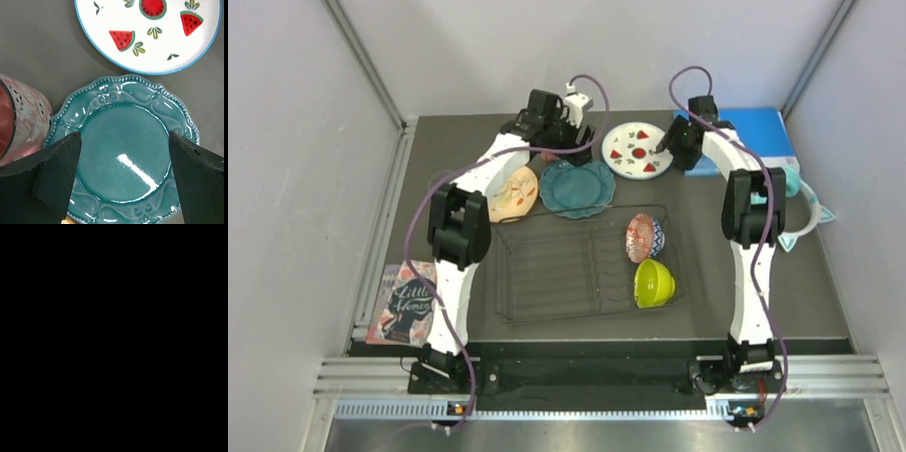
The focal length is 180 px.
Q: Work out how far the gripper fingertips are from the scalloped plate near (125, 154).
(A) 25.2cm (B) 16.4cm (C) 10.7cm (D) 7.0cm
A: C
